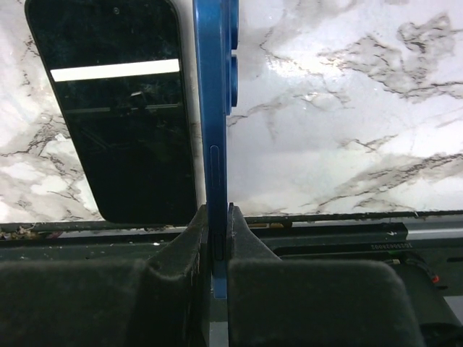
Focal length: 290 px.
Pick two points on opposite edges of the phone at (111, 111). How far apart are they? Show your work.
Physical size ≈ 7.1 cm
Edge pixels: (64, 116), (186, 104)
Size in pixels = √((186 − 64)² + (116 − 104)²) = 123 px
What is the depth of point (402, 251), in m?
0.233
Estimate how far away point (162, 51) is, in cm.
14.0
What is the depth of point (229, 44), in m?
0.082
